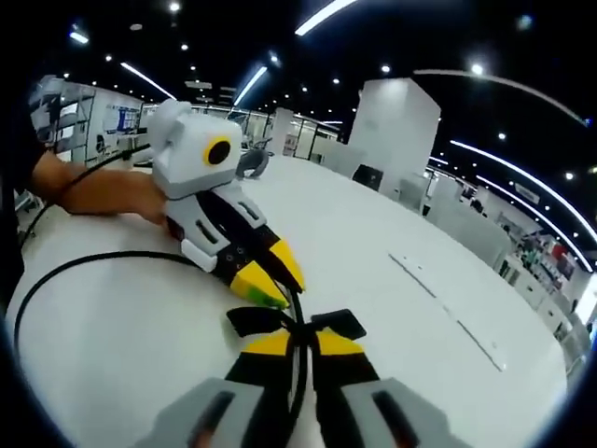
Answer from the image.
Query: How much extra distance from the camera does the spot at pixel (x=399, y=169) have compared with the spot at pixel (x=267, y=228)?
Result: approximately 239.4 centimeters
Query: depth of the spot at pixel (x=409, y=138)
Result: approximately 235.3 centimeters
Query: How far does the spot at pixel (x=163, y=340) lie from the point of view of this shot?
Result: approximately 9.9 centimeters
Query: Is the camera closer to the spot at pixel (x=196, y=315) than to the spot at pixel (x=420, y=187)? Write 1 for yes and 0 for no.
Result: 1
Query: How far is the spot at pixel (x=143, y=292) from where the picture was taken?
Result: approximately 12.5 centimeters
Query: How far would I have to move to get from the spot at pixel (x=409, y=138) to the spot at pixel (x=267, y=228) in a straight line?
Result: approximately 312.5 centimeters
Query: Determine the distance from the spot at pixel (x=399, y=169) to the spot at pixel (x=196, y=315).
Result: approximately 311.8 centimeters
